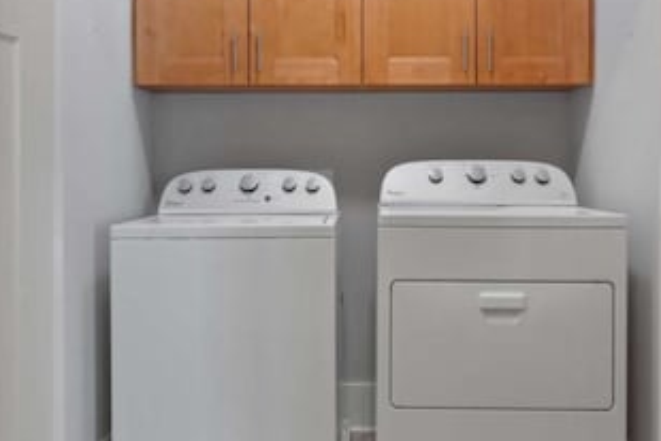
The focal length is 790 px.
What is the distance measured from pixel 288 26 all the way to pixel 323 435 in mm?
1269

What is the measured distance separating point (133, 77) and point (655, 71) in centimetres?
159

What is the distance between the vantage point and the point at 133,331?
217 cm

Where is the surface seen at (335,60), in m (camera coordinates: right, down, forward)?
(0.02, -0.52, 2.53)

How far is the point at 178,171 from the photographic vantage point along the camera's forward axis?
9.56ft

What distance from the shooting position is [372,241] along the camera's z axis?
9.58 ft

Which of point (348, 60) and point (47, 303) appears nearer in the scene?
point (47, 303)

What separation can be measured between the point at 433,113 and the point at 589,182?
617 mm

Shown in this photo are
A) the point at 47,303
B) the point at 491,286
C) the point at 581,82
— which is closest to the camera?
the point at 47,303

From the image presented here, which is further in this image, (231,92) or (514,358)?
(231,92)

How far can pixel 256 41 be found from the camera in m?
2.53

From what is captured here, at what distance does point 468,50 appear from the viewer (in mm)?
2508

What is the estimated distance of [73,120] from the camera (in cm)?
203

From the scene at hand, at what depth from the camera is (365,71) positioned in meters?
2.53

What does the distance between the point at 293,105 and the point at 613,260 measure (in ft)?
4.35

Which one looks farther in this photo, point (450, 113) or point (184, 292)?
point (450, 113)

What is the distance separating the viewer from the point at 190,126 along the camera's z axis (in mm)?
2903

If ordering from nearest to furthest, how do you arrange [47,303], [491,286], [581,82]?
1. [47,303]
2. [491,286]
3. [581,82]

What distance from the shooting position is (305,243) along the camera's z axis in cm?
213

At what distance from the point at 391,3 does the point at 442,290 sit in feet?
3.24

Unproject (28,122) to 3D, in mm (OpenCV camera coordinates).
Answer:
(-556, -183, 1468)

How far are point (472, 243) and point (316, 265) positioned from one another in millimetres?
420

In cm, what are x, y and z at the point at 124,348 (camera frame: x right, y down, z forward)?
(-55, 34, 216)
